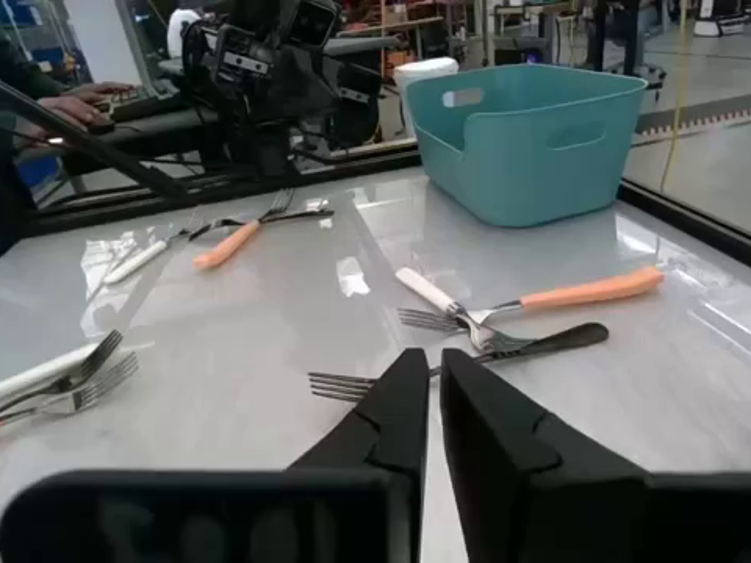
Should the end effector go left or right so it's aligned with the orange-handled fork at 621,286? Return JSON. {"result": "right"}
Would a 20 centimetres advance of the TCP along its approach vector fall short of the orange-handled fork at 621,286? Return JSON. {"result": true}
